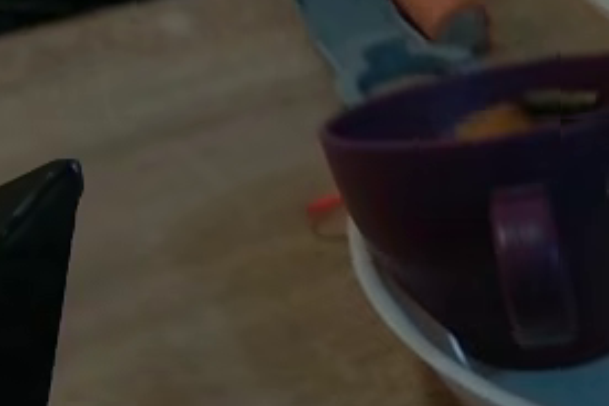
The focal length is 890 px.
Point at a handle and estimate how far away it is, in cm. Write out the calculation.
Location: (526, 263)
Opposite edges: (519, 186), (546, 347)
Span in the image = √((546 - 519)² + (347 - 186)²) = 163 px
Actual span ≈ 3.3 cm
Depth = focal length · actual span / span in the image = 890 · 3.3 / 163 = 18.0 cm
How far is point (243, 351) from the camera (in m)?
0.290
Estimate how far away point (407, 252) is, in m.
0.213
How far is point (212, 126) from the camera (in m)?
0.425
